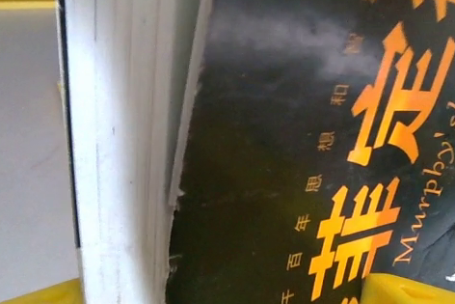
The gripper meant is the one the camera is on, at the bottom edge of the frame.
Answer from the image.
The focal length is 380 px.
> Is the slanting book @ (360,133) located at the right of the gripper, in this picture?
Yes
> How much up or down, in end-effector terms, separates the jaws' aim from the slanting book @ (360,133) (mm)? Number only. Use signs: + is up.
45
